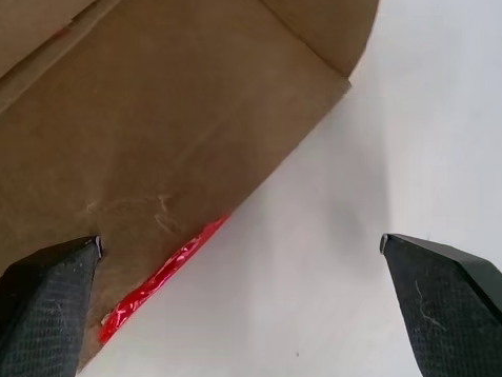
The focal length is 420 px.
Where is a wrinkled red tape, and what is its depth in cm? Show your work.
Pixel: (137, 298)
Edge pixels: (99, 335), (212, 222)
Apparent size = √((212 − 99)² + (335 − 222)²) = 160 px
Physical size ≈ 4.2 cm
Depth = focal length × physical size / apparent size = 420 × 4.2 / 160 = 11.0 cm
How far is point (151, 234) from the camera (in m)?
0.108
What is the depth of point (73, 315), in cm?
8.4
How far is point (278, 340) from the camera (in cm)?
11.5
